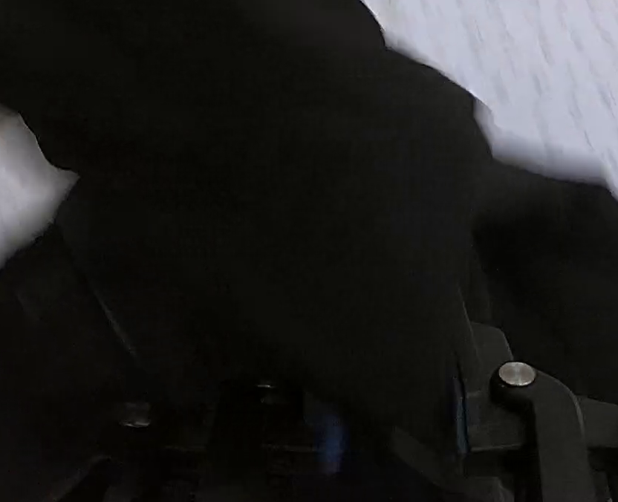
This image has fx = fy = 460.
Along the viewing direction, how far away is the point at (507,243), in cm?
=> 26cm
How far does the camera sit from the point at (587,65), in cm?
=> 32cm
Determine the distance from the point at (544,344) to the point at (587,65). (in cm)
=> 26cm
Give me the range from the camera to the point at (544,344). (in cm)
=> 23cm
Hey, which is nearer the camera, the point at (499,229) or the point at (416,42)?
=> the point at (499,229)
